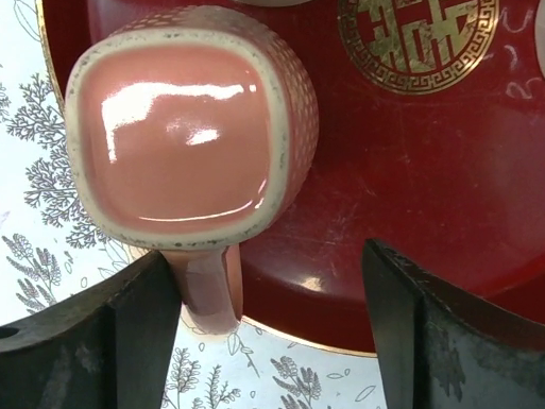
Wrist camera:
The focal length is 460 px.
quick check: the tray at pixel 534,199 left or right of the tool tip right
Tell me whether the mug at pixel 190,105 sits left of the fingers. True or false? True.
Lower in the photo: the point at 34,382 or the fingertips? The point at 34,382.
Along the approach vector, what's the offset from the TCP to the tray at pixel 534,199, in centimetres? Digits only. 5.5
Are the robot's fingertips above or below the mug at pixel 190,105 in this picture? Below.
